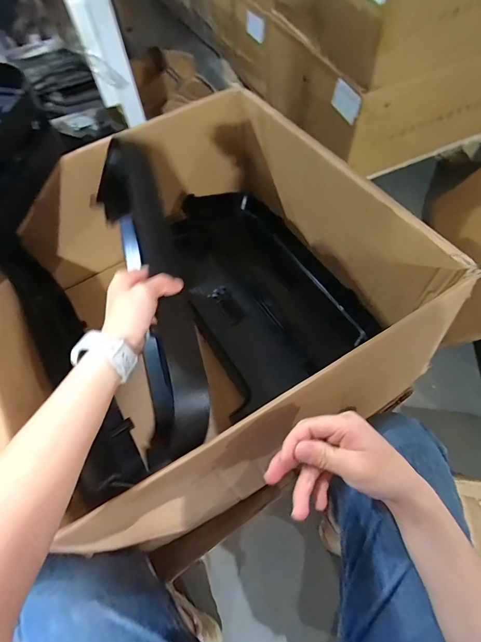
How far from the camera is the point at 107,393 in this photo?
0.326 metres

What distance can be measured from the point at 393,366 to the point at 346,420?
0.800 ft

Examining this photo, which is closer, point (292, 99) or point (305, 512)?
point (305, 512)

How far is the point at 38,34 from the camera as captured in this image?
1833 millimetres

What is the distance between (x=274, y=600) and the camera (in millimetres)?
731

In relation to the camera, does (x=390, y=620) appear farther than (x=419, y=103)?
No

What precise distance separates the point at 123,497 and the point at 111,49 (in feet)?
2.594

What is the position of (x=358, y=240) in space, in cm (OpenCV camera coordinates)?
(19.6, -13.4, 58.3)

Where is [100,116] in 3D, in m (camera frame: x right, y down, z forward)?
(-0.615, -0.897, 1.536)

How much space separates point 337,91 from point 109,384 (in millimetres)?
965

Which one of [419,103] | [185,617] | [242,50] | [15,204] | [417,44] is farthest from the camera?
[242,50]

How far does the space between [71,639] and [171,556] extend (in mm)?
233

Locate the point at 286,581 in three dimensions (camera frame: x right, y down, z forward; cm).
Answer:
(9.9, 55.2, 74.2)

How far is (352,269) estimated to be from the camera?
0.644 metres

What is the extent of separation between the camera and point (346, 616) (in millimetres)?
383

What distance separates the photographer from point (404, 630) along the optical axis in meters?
0.339

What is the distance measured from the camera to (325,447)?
31.9 centimetres

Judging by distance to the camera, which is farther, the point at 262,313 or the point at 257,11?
the point at 257,11

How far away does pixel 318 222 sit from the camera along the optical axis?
66.4 cm

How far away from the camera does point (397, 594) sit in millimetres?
348

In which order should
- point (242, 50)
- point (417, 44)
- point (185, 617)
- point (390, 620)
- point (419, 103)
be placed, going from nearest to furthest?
point (390, 620) → point (185, 617) → point (417, 44) → point (419, 103) → point (242, 50)

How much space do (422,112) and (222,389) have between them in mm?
1081

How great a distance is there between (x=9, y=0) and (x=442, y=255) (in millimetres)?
2415
